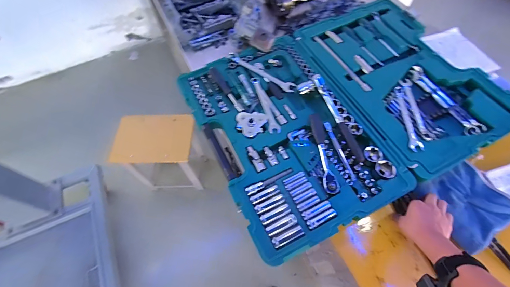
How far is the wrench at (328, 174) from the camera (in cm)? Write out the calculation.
Opposite edges: (312, 114), (333, 195)
Real size across the line of sight ≈ 19.0 cm
Size in the image = √((333 - 312)² + (195 - 114)²) = 84 px
Focal length ≈ 260 px
Distance from the camera = focal length × real size / size in the image = 260 × 19.0 / 84 = 58.8 cm
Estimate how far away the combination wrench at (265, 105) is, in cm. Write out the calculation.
Opposite edges: (258, 78), (276, 132)
Real size across the line of sight ≈ 14.7 cm
Size in the image = √((276 - 258)² + (132 - 78)²) = 57 px
Distance from the camera = focal length × real size / size in the image = 260 × 14.7 / 57 = 67.1 cm
